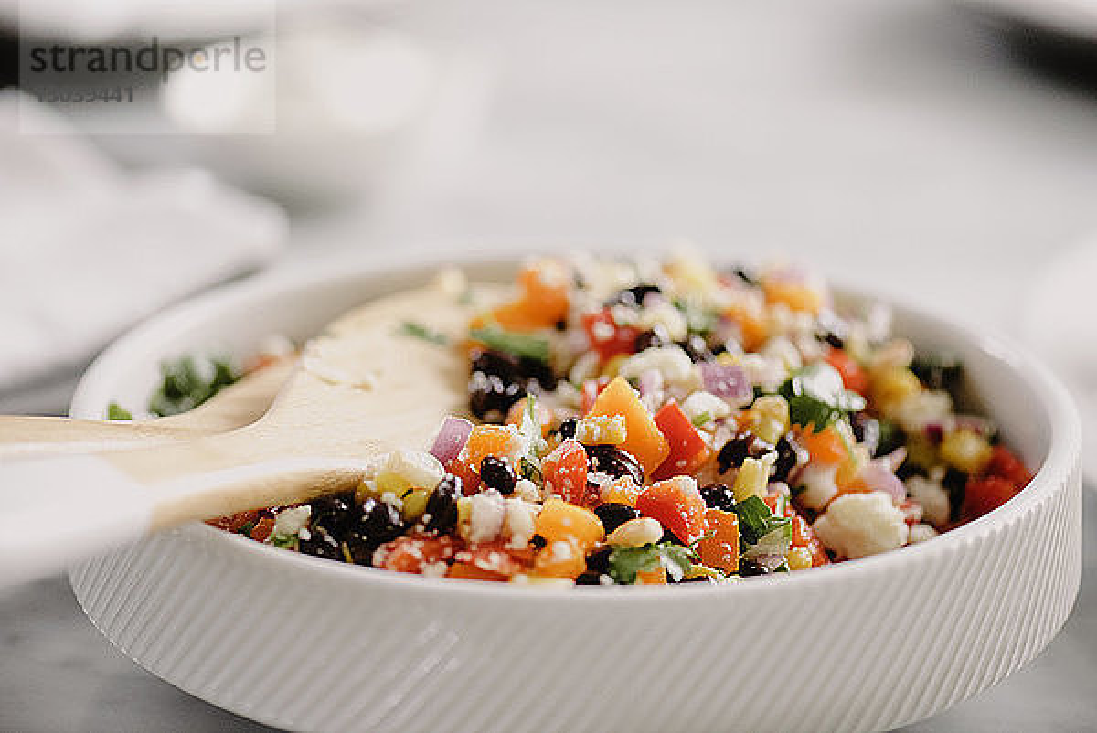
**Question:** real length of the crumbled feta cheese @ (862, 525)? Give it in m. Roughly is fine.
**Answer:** 0.02

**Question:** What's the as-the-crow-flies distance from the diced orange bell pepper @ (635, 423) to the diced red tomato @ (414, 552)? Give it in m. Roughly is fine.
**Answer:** 0.06

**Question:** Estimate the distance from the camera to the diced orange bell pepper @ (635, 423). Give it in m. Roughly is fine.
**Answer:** 0.43

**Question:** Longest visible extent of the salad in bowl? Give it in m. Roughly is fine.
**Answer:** 0.18

